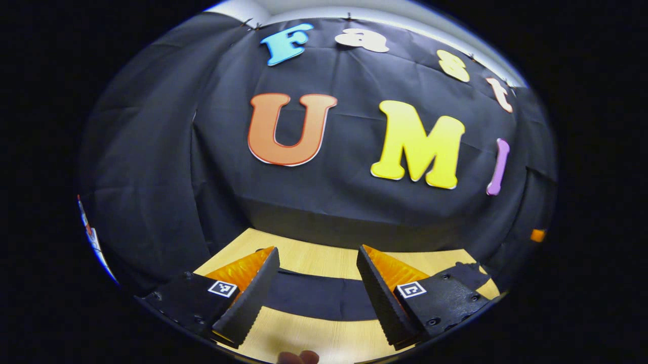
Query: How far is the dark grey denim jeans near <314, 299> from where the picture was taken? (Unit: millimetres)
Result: about 332 millimetres
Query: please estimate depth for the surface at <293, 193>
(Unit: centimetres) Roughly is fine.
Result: about 54 centimetres
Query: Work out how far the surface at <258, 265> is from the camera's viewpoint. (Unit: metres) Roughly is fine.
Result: about 0.11 metres
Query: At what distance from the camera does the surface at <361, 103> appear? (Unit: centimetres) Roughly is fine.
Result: about 45 centimetres
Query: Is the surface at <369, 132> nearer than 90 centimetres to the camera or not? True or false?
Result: true
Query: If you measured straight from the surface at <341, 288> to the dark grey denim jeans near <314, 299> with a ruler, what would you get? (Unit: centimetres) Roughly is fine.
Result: about 9 centimetres
